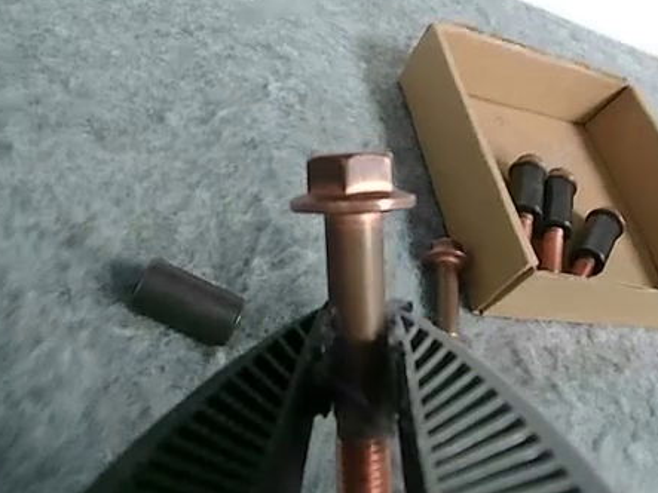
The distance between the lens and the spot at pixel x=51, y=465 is 18.7 cm.
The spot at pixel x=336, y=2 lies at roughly 39.2 cm from the camera.
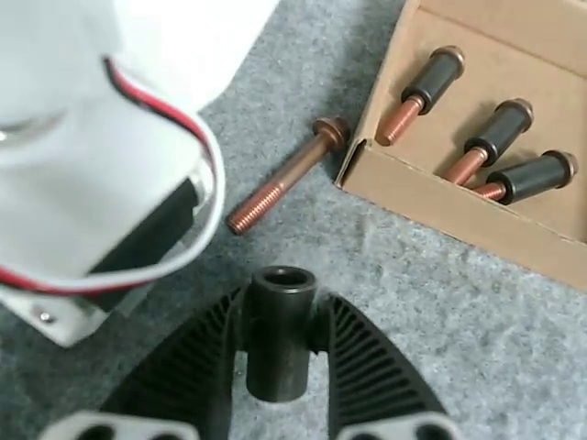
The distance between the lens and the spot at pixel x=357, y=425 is 7.7 cm.
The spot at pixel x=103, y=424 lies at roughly 7.2 cm from the camera.
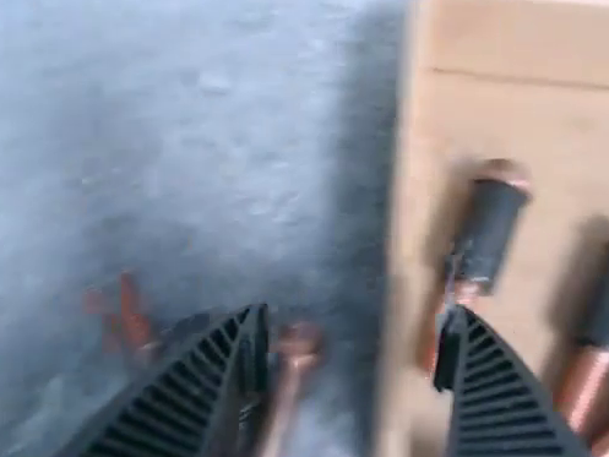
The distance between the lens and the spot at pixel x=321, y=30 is 22.6 cm.
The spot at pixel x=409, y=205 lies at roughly 15.2 cm from the camera.
